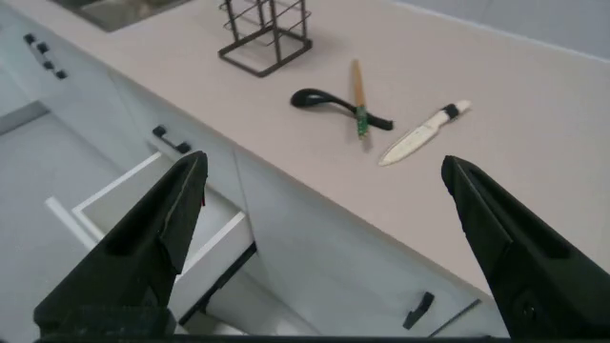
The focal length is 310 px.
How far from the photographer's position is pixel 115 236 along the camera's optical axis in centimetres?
7.9

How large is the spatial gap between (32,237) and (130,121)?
2.871ft

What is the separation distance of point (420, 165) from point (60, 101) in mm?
1349

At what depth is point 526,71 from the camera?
624 mm

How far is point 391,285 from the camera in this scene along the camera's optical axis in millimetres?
445

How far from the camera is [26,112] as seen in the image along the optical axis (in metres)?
1.499

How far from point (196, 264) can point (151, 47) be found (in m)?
0.441

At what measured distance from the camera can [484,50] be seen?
0.672 meters

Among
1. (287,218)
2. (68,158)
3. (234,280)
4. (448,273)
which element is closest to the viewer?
(448,273)

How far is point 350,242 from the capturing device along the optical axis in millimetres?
431

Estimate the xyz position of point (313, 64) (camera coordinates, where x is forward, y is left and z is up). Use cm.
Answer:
(59.4, -1.8, 20.4)

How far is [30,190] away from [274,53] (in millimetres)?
1365

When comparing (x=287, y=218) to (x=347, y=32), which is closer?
(x=287, y=218)

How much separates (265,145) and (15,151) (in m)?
1.672

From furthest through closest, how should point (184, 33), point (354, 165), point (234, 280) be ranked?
1. point (234, 280)
2. point (184, 33)
3. point (354, 165)

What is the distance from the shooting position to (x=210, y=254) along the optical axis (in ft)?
2.098

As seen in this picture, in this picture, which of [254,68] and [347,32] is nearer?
[254,68]

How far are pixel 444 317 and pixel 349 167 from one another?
0.793 feet

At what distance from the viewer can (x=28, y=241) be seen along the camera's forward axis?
1186mm

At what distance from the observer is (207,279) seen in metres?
0.678

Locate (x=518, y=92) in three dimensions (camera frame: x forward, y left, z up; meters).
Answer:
(0.571, -0.398, 0.144)

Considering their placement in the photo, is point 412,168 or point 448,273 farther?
point 412,168

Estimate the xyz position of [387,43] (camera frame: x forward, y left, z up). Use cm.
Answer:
(67.4, -18.2, 27.8)
